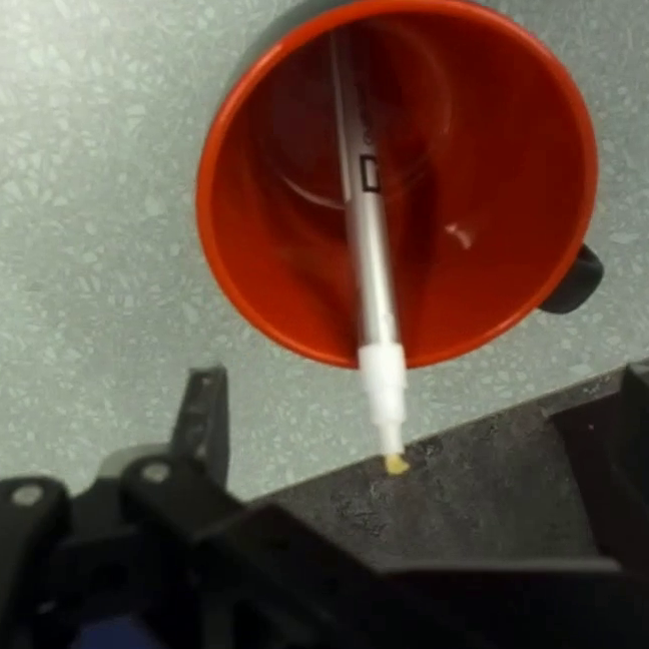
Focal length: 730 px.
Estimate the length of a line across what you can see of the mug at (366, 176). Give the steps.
Real size ≈ 8.8 cm
Edge pixels: (196, 185), (597, 165)
Size in the image = √((597 - 196)² + (185 - 165)²) = 401 px
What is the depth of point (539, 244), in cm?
18.0
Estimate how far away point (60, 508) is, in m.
0.107
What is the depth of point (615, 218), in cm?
26.2
